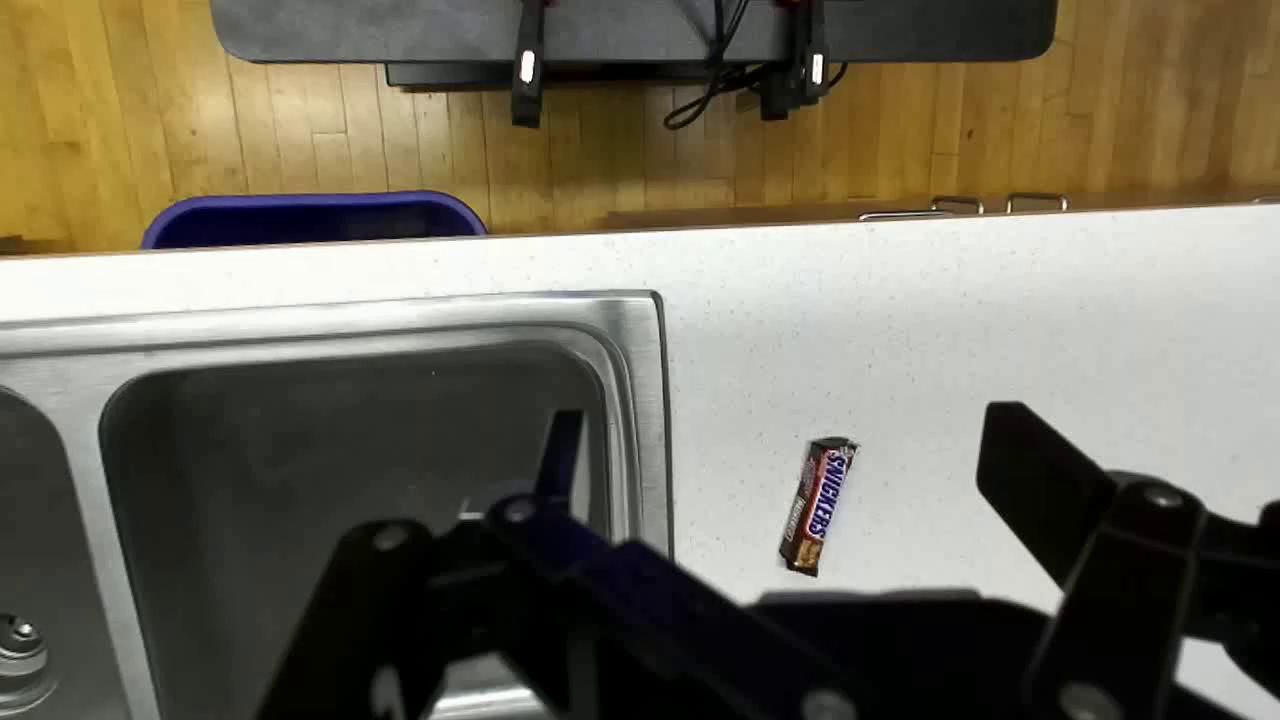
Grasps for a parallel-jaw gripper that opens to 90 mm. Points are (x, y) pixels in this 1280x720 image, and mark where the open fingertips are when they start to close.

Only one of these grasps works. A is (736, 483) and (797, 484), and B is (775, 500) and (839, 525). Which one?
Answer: B

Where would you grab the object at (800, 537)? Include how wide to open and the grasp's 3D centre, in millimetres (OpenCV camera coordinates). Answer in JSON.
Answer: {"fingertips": [[780, 501], [839, 506]], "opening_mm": 52, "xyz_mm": [136, 127, 607]}

